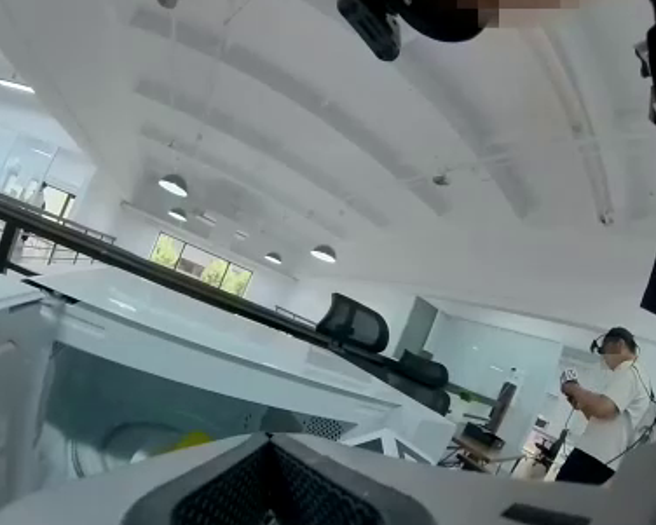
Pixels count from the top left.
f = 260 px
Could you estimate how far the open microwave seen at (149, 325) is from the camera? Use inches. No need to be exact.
About 5 inches
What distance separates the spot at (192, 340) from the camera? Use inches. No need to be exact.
About 6 inches
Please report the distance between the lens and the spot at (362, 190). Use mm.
About 4897 millimetres
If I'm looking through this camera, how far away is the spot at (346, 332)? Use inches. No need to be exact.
About 40 inches
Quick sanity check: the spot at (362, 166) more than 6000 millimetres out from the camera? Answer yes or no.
No
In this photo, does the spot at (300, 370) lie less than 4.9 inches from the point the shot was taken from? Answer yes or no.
No
